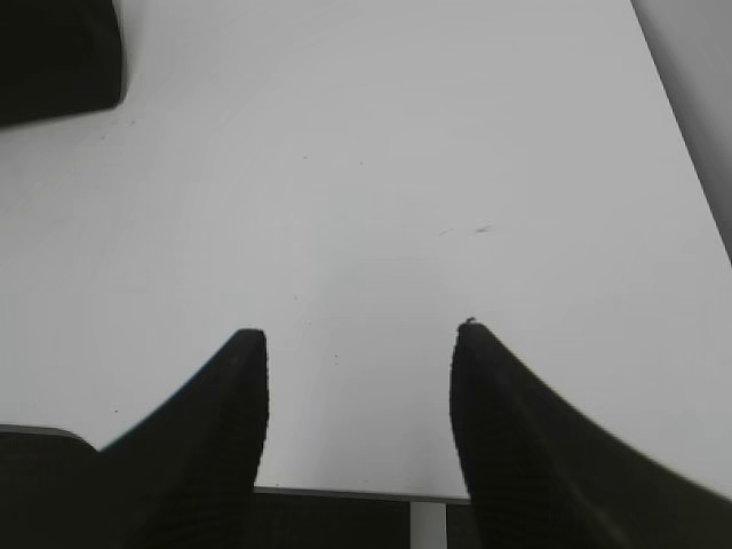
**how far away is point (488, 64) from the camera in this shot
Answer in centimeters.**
41.1 cm.

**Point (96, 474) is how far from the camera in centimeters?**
6.9 cm.

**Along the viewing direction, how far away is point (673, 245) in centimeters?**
33.4 cm.

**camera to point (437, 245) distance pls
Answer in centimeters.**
32.6 cm.

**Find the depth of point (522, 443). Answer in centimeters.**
7.7 cm.

